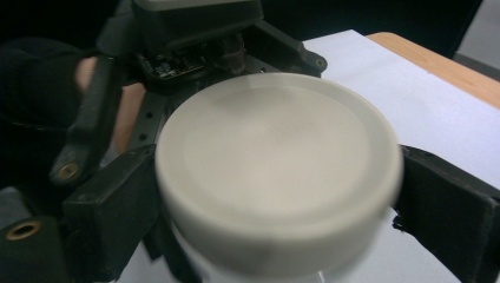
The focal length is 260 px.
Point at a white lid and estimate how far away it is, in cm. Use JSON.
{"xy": [278, 153], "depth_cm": 9.0}
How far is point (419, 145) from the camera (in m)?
0.30
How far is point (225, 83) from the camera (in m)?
0.12
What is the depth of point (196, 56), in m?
0.12
